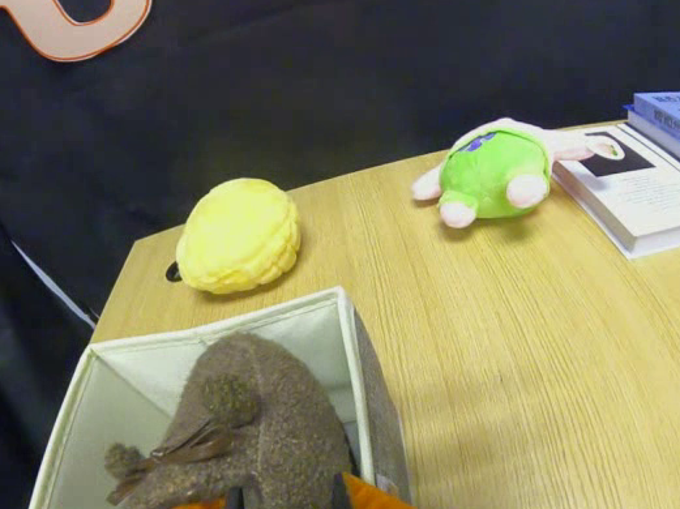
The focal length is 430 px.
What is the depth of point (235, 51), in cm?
57.2
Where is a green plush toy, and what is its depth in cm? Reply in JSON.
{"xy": [488, 184], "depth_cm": 39.6}
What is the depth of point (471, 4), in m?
0.463
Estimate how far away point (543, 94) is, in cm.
56.7
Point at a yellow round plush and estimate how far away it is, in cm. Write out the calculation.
Location: (239, 243)
Endpoints: (182, 236), (299, 236)
Apparent size = 299 − 182 = 117 px
Real size ≈ 13.9 cm
Depth = focal length × real size ÷ apparent size = 430 × 13.9 ÷ 117 = 51.1 cm
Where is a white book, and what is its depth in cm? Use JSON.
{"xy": [633, 180], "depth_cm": 37.2}
